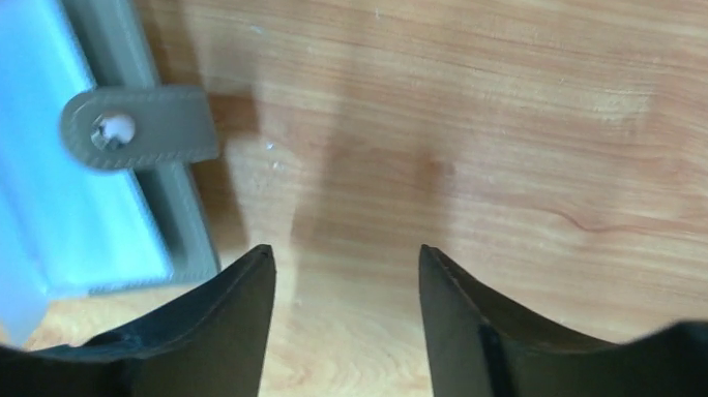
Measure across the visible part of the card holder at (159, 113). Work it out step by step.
True size ≈ 4.5 cm
Edge pixels: (61, 139), (209, 112)
Size in pixels = √((209 - 61)² + (139 - 112)²) = 150 px
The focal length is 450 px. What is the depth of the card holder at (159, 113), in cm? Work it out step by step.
Depth = focal length · true size / size in pixels = 450 · 4.5 / 150 = 13.5 cm
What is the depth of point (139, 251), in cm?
15.1
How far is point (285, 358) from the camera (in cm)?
18.2
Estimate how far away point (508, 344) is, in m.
0.07
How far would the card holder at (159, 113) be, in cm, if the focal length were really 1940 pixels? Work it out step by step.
Depth = focal length · true size / size in pixels = 1940 · 4.5 / 150 = 58.2 cm
